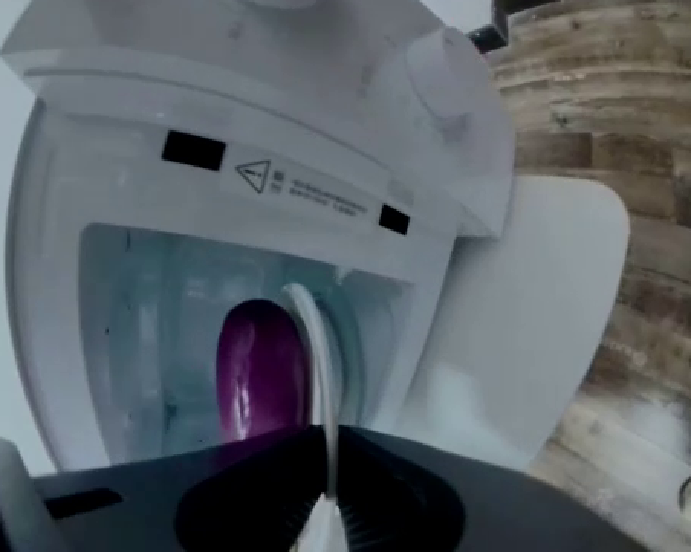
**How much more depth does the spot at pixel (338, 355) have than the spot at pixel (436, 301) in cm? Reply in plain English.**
3.8 centimeters, approximately.

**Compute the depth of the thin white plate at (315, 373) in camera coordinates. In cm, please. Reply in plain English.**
The depth is 11.0 centimeters.

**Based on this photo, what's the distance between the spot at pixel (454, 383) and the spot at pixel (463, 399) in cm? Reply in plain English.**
My estimate is 1.5 centimeters.

